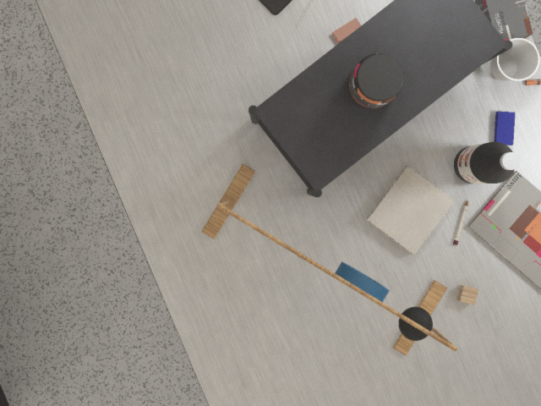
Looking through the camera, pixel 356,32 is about 1.61 metres away.
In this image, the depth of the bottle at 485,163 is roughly 1.65 metres.
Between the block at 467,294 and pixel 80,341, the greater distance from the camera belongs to pixel 80,341.
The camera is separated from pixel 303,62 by 1.87 metres.
